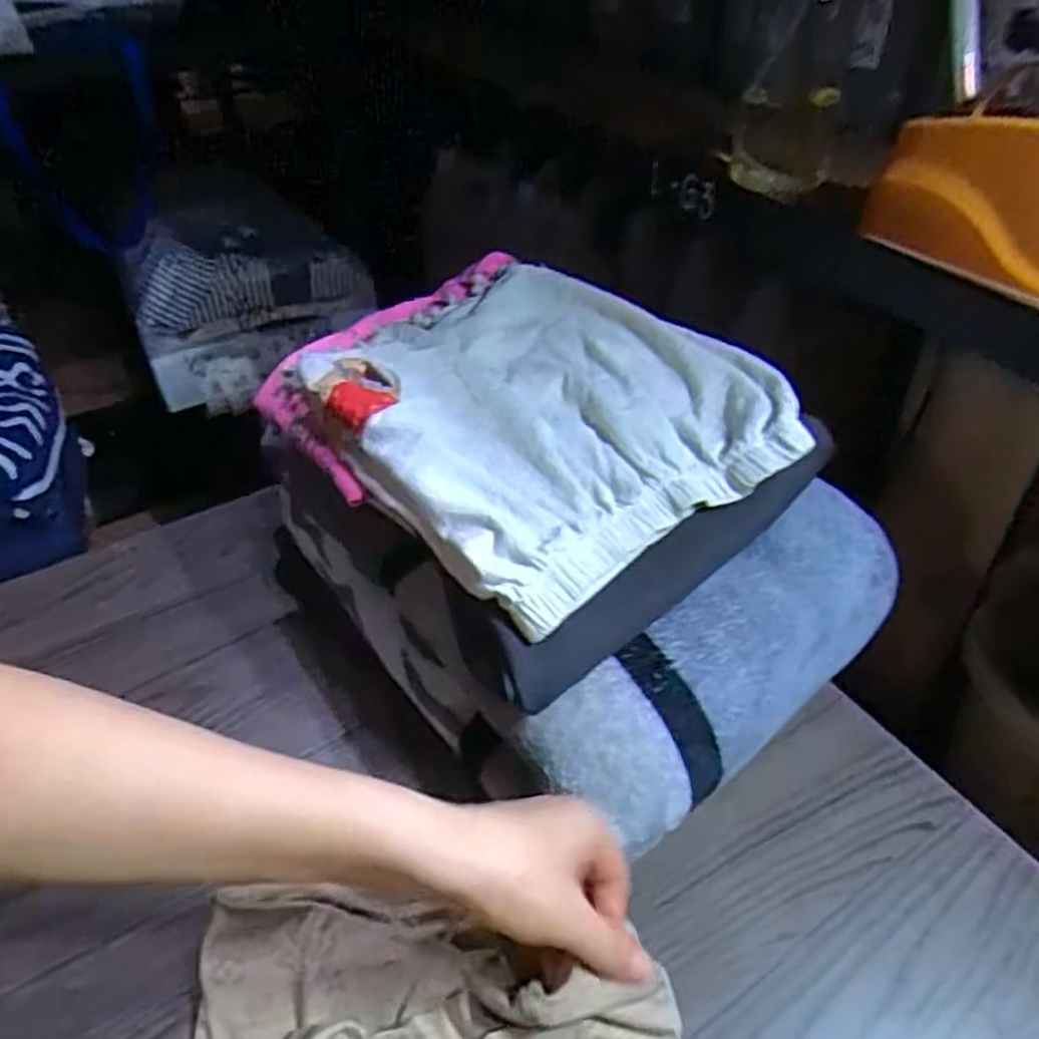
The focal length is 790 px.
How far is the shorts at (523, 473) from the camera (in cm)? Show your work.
Opposite edges: (458, 583), (770, 364)
Physical size ≈ 25.6 cm
Apparent size = √((770 − 458)² + (583 − 364)²) = 381 px
Distance from the camera = focal length × physical size / apparent size = 790 × 25.6 / 381 = 53.1 cm
